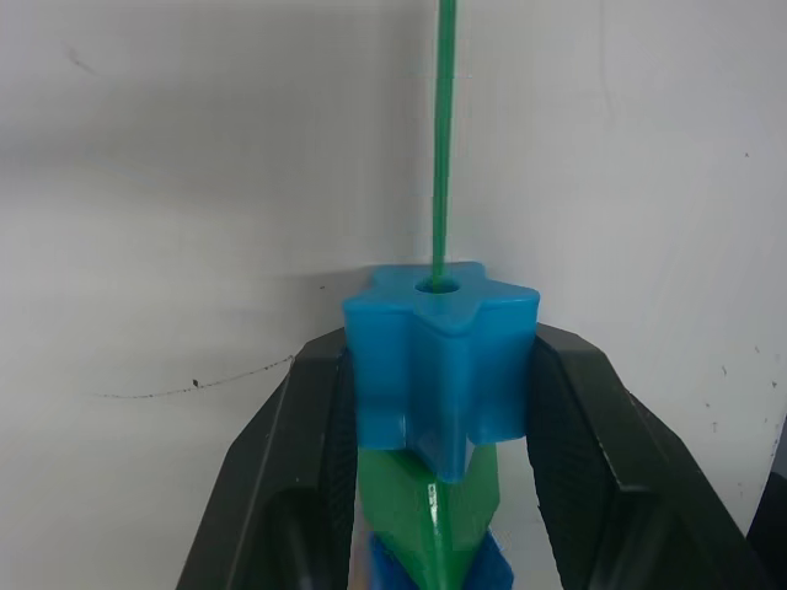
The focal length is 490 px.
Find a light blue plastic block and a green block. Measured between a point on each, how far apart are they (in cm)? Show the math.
Light blue plastic block: pixel (438, 357), depth ≈ 7.6 cm
Green block: pixel (431, 521), depth ≈ 9.2 cm
Offset across the image ≈ 3.4 cm
Depth offset = 9.2 - 7.6 = 1.6 cm
Total distance = sqrt(offset across the image^2 + depth offset^2) = sqrt(3.4^2 + 1.6^2) = 3.8 cm
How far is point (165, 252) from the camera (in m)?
0.10
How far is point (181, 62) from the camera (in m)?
0.09
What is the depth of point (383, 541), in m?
0.11
